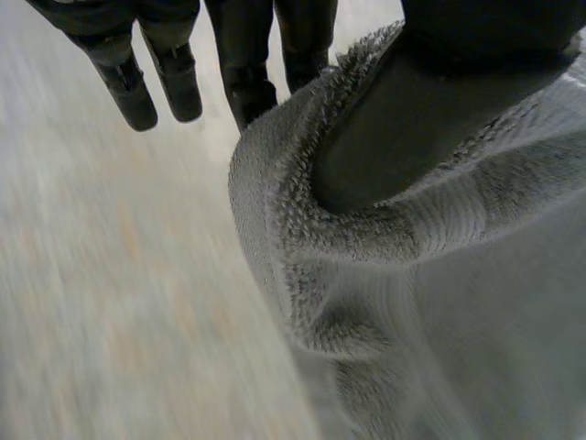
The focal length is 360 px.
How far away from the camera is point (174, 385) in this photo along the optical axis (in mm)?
531

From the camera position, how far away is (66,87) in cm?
66.2

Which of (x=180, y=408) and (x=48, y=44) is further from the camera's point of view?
(x=48, y=44)

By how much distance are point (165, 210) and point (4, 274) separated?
0.835 ft

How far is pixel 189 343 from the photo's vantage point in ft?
1.814

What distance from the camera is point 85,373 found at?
51.8cm

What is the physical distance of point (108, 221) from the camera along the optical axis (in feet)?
1.953

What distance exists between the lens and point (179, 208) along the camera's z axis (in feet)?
2.036

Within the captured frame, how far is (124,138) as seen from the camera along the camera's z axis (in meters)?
0.647

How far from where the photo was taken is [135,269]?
0.577 meters

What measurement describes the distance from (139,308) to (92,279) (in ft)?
0.292

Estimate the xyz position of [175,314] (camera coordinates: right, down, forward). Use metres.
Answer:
(-0.186, 0.144, 0.564)

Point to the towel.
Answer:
(412, 275)

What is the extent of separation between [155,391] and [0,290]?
0.281 m

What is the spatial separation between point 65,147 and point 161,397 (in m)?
0.453

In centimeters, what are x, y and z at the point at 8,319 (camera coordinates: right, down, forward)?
(-42.1, 14.2, 52.7)
